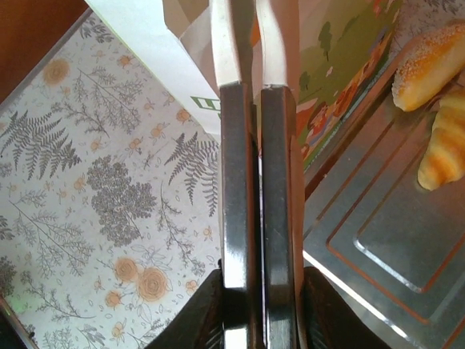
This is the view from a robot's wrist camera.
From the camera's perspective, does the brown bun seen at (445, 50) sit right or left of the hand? Right
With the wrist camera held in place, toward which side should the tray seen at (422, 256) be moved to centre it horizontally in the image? Left
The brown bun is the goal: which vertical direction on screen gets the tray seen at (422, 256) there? Up
